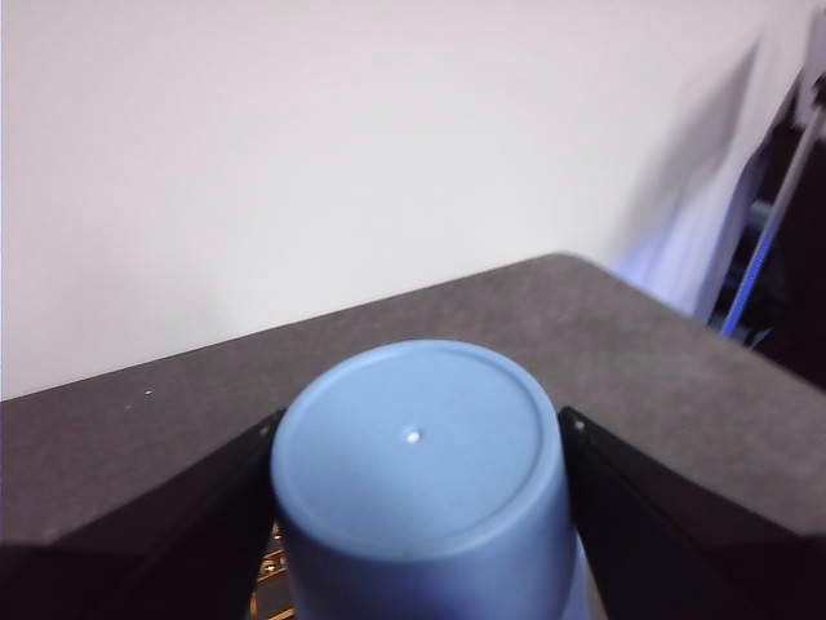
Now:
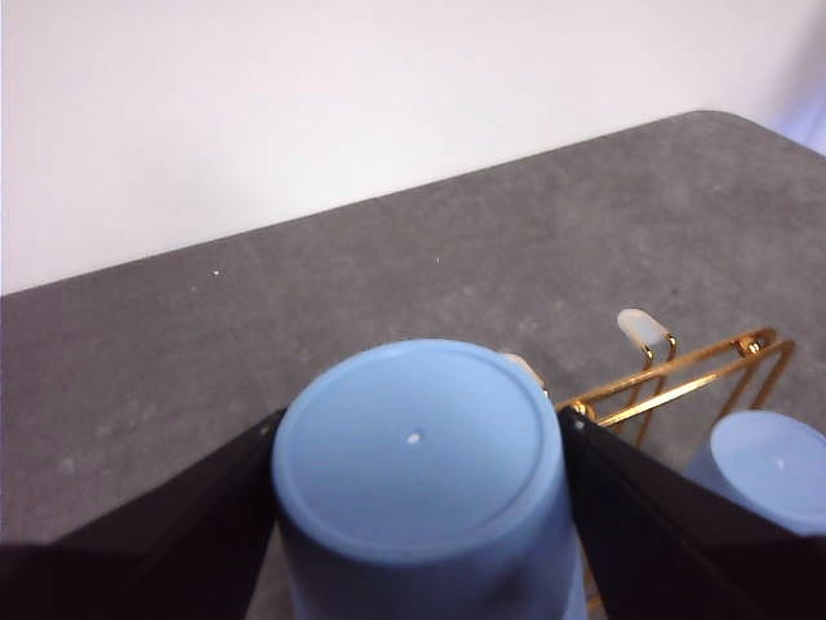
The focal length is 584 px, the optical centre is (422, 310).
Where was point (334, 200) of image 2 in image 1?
[254, 327]
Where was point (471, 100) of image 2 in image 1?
[369, 249]
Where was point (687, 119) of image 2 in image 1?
[544, 259]
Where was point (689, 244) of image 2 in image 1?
[538, 365]
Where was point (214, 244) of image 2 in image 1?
[147, 366]
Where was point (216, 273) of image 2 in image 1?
[147, 392]
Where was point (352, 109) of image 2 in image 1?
[272, 257]
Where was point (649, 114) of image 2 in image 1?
[514, 256]
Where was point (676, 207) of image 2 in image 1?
[531, 334]
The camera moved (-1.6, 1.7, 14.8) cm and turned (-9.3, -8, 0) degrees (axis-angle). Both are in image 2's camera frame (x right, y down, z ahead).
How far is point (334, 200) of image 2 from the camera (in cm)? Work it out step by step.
Match in image 1: (254, 327)
Lens distortion: small
Corrected for the turn = (254, 327) rotated by (9.3, 8, 0) degrees = (339, 232)
Parallax in y = 232 - 200 = 32 px
Pixels from centre = 232 - 310 = -78 px
Depth = (focal length * move down - pixels from centre * move ahead) / parallax = (584 * 1.7 - (-78) * 14.8) / 32 = (992.8 - (-1154.4)) / 32 = 2147.2 / 32 = 67.1 cm
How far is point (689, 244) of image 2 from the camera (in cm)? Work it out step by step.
Match in image 1: (538, 365)
Lens distortion: small
Corrected for the turn = (538, 365) rotated by (9.3, 8, 0) degrees = (626, 270)
Parallax in x = 626 - 689 = -63 px
Pixels from centre = 626 - 422 = 204 px
Depth = (focal length * move right - pixels from centre * move ahead) / parallax = (584 * (-1.6) - 204 * 14.8) / (-63) = (-934.4 - 3019.2) / (-63) = -3953.6 / (-63) = 62.8 cm
